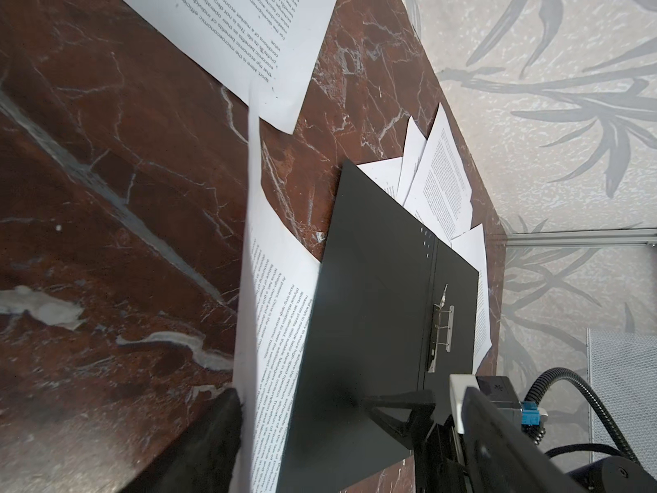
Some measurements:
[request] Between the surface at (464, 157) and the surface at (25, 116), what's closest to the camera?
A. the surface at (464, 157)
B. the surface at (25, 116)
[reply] B
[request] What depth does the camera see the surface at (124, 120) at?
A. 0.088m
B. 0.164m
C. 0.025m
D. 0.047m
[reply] B
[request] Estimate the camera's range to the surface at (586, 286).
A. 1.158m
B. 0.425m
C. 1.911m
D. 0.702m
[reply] D
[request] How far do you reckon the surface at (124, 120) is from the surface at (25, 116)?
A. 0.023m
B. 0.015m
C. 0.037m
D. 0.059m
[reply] C
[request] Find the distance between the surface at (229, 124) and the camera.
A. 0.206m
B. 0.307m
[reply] A
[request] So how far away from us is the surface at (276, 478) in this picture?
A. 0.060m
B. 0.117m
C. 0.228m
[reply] C
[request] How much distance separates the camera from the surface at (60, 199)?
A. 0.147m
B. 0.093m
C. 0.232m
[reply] A
